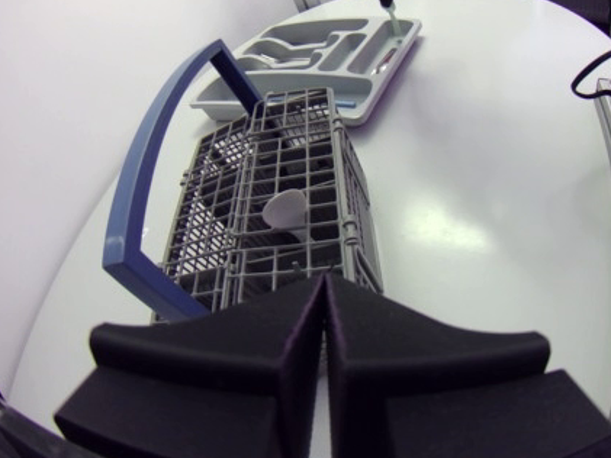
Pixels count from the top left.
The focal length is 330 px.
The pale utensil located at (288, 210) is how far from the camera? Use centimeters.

21.2 centimeters

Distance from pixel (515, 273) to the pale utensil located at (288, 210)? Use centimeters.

19.7 centimeters

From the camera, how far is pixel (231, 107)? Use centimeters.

49.6 centimeters

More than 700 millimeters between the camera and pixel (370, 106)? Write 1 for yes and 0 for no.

0

